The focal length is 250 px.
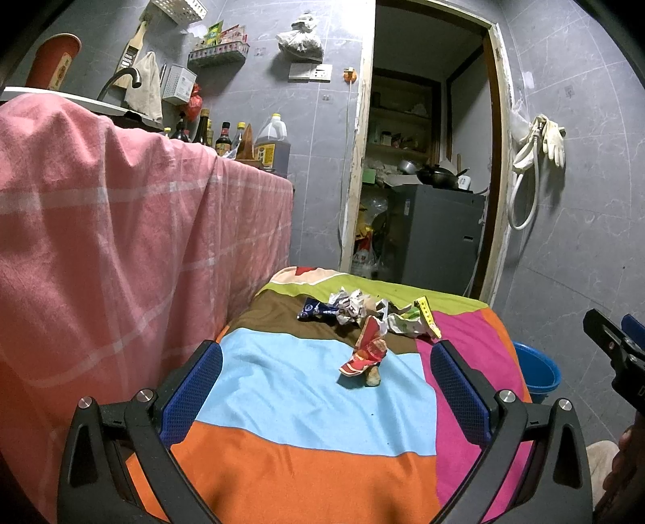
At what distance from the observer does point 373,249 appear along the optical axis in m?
1.87

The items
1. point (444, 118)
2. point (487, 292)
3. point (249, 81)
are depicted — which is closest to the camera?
point (249, 81)

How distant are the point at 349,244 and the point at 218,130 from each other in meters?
0.72

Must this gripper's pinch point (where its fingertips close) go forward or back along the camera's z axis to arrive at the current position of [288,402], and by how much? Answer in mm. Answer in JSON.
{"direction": "forward", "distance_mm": 82}

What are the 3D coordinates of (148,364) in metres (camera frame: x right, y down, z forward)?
(-0.163, 0.087, 0.175)

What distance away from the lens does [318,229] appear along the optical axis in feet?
3.05

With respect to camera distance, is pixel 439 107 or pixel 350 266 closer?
pixel 350 266

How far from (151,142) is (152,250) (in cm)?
9.3

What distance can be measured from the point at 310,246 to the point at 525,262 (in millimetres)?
963

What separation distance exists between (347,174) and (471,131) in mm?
1273

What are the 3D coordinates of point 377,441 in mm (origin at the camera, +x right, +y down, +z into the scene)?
(46, 145, 171)

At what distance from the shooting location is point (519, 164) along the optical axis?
0.69 m

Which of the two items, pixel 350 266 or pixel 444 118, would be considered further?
pixel 444 118

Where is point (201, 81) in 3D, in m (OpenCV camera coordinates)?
(-0.545, -0.845, 0.752)

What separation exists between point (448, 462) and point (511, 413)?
150mm

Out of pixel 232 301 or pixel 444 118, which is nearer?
pixel 232 301

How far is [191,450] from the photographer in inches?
5.22

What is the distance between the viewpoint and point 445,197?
1.20 metres

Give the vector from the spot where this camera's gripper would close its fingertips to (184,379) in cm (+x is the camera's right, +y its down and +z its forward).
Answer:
(-5.2, 0.5, -5.6)

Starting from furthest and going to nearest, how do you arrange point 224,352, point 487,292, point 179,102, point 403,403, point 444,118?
1. point 444,118
2. point 487,292
3. point 179,102
4. point 224,352
5. point 403,403

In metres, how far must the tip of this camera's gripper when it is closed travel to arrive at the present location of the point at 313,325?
0.22

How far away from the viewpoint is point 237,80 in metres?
0.76

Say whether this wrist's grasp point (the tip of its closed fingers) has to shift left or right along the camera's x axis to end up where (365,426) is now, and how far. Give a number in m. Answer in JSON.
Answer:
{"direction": "right", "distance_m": 0.038}

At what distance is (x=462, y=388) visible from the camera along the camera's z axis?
0.242 feet

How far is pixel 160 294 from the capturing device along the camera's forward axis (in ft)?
0.63

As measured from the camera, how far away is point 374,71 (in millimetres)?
1719

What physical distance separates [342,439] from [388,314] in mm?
247
